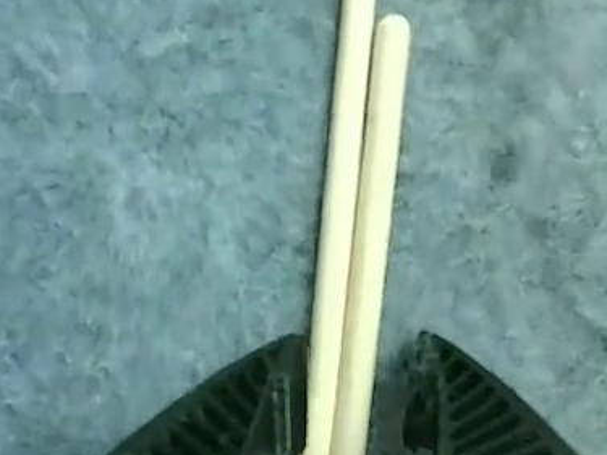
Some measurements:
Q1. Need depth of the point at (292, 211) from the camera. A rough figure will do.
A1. 12 cm

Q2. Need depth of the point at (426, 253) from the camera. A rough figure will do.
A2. 12 cm

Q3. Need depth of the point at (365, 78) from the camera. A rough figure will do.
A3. 12 cm

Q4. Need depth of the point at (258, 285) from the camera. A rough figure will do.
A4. 12 cm

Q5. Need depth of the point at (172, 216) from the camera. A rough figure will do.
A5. 12 cm

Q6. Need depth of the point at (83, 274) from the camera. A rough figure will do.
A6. 12 cm

